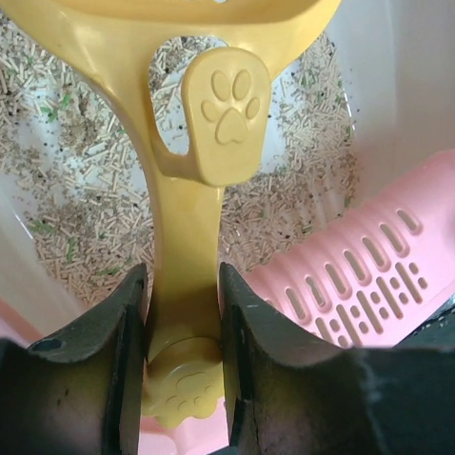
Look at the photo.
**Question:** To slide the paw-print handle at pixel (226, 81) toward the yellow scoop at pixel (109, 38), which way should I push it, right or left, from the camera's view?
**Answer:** left

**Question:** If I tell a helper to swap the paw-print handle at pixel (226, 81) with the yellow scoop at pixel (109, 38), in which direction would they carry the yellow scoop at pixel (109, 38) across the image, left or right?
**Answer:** right

